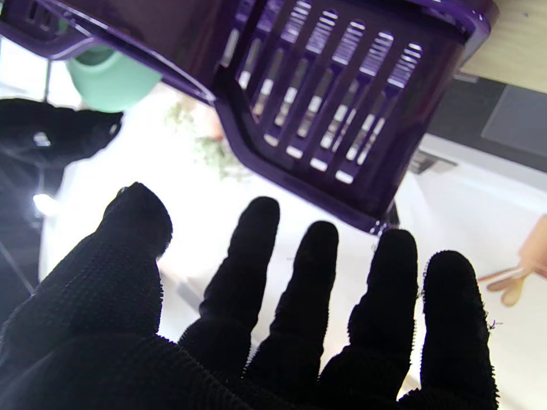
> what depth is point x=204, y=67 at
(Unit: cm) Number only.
19.4
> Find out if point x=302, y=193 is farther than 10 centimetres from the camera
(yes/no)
yes
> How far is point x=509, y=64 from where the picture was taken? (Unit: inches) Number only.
15.0
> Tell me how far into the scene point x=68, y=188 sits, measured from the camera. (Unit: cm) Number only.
112.0
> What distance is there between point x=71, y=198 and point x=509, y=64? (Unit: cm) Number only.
126.1
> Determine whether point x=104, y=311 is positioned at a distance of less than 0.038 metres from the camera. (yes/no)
no
